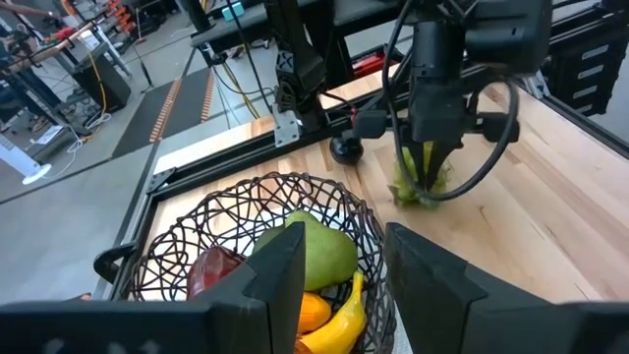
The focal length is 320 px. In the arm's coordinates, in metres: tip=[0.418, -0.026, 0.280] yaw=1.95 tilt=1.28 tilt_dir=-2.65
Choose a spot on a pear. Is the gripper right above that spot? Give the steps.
Pear: at (316, 247)
Where the gripper would land: below the picture
Gap right in the picture ~ -0.069 m
Gap up in the picture ~ 0.141 m
Picture right, in the arm's axes = (cos(yaw), sin(yaw)) = (cos(1.95), sin(1.95)) = (-0.370, 0.929)
Picture up, in the arm's axes = (-sin(yaw), cos(yaw)) = (-0.929, -0.370)
Move = gap right * picture right + gap up * picture up = -0.069 * (-0.370, 0.929) + 0.141 * (-0.929, -0.370) = (-0.105, -0.116) m
Target = tip + move = (0.418, -0.026) + (-0.105, -0.116) = (0.313, -0.142) m
Length of the move = sqrt((-0.105)**2 + (-0.116)**2) = 0.156 m
Lined up (within 0.02 m)? 0.156 >= 0.02, so no
